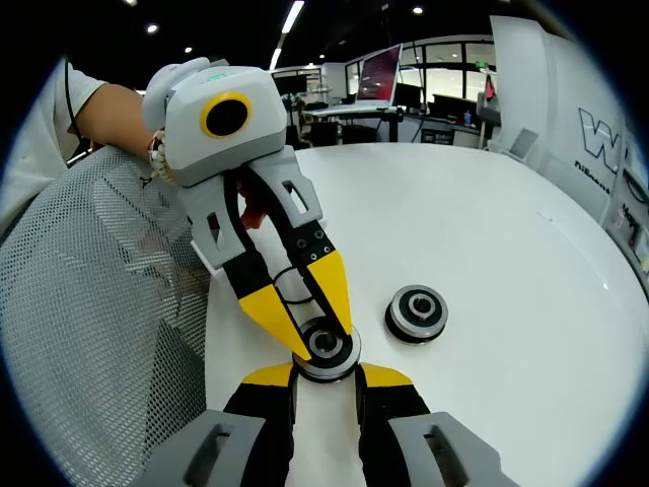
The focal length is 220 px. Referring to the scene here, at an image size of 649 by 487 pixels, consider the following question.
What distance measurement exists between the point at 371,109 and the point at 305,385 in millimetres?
668

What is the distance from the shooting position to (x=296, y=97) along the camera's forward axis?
2.946m

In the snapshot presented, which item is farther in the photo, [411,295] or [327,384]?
[411,295]

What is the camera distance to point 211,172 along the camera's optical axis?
108 mm

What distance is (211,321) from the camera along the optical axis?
0.153m

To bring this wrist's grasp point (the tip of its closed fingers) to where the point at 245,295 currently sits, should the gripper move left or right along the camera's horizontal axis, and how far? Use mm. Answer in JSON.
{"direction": "left", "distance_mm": 46}

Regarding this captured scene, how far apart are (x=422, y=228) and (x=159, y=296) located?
285 mm

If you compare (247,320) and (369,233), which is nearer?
(247,320)

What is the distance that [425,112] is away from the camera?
1756 mm

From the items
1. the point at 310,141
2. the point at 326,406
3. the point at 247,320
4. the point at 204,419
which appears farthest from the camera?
the point at 310,141

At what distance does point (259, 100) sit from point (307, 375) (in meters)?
0.156

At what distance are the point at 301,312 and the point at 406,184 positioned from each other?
11.03 inches

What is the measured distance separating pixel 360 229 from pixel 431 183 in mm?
207

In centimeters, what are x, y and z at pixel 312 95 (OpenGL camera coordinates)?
(-27.6, 312.1, -322.1)

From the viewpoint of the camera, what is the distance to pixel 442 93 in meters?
2.302

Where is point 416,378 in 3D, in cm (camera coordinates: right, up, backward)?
(5.7, -7.6, -11.3)

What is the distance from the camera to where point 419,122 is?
5.085 feet

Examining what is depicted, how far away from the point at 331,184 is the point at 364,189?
0.182 ft

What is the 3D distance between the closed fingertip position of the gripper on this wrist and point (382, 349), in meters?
0.034

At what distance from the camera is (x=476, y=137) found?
5.269 feet

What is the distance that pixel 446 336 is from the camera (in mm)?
132

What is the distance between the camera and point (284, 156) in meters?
0.130

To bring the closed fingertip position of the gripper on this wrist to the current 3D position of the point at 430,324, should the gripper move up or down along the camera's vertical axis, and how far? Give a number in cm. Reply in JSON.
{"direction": "up", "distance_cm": 2.0}

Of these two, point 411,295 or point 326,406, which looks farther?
point 411,295

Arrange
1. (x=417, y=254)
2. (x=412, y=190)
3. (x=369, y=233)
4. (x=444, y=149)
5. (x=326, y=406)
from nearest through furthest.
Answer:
(x=326, y=406), (x=417, y=254), (x=369, y=233), (x=412, y=190), (x=444, y=149)

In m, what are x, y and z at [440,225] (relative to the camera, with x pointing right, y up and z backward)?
(0.139, 0.041, -0.234)

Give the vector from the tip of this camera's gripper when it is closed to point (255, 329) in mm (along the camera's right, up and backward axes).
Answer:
(-58, 9, -23)
